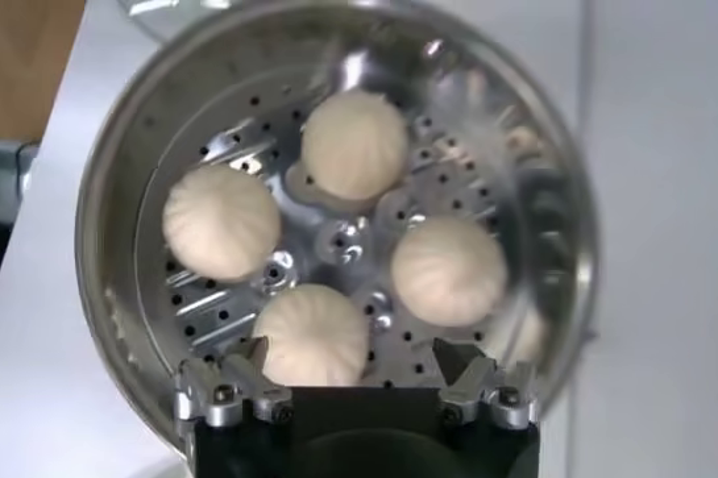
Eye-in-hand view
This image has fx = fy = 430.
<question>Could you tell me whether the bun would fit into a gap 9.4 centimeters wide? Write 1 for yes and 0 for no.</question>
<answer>1</answer>
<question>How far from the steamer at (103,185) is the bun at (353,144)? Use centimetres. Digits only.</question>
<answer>15.0</answer>
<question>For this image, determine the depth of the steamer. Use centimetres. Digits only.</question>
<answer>24.3</answer>
